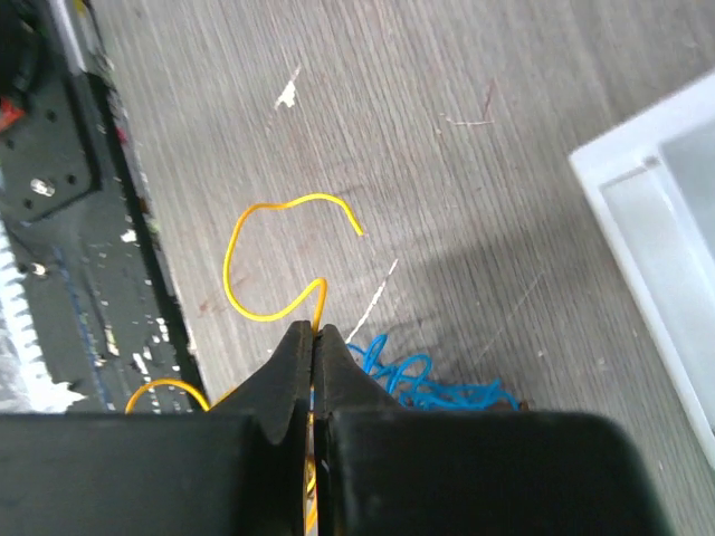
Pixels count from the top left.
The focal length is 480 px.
[request] Check: the spot at (489,25) nearer than 0.3 m to camera? Return a boolean.
[reply] true
[request] Is the spot at (502,398) in excess of 0.4 m from the lens? Return a boolean.
[reply] false
[request] The spot at (477,204) and the spot at (135,259): which of them is farther from the lens?
[reply] the spot at (135,259)
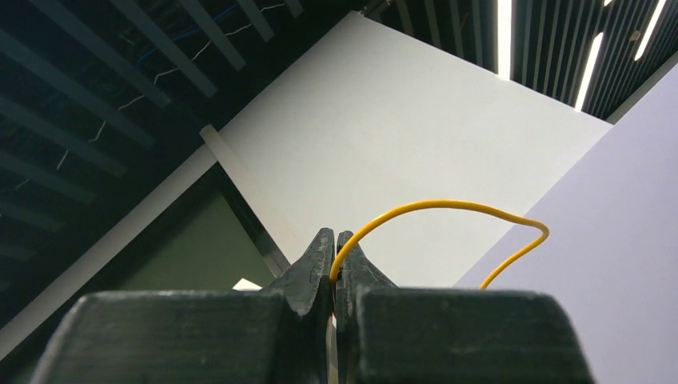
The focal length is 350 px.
[request] Check: the spot at (428,279) nearer than 0.4 m to camera? Return a boolean.
[reply] false
[request] Is the spot at (218,98) in excess of 0.9 m from the lens? Return a boolean.
[reply] true
[request] The spot at (574,147) and the spot at (401,38): which of them is farther from the lens?
[reply] the spot at (401,38)
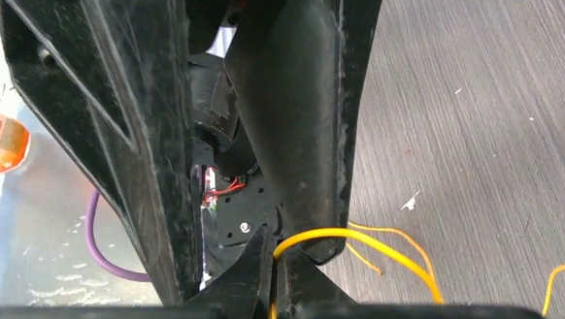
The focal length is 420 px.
[request] Check: the spot at (507,38) nearer than 1 m to camera? Return a boolean.
[reply] true
[request] Is the spot at (87,91) in excess of 0.06 m from the lens? Return a boolean.
[reply] true
[request] The spot at (495,172) and the spot at (280,159): which of them is farther from the lens?
[reply] the spot at (495,172)
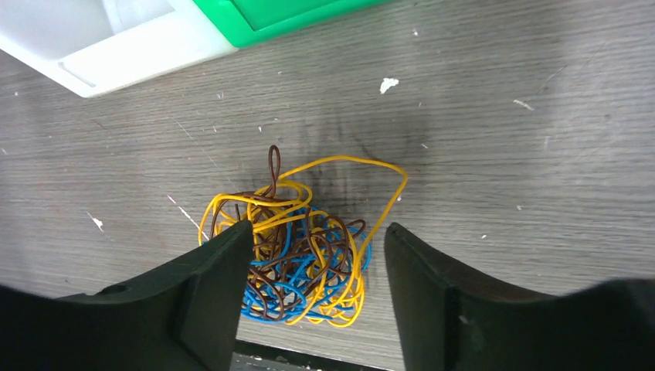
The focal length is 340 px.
[request] Check: the spot at (296,117) nearer than 0.3 m to camera? Return a boolean.
[reply] true
[request] Is the spot at (531,66) in excess of 0.3 m from the lens? Return a boolean.
[reply] false
[request] The spot at (386,306) and the spot at (510,111): which of them is farther from the lens?
[reply] the spot at (386,306)
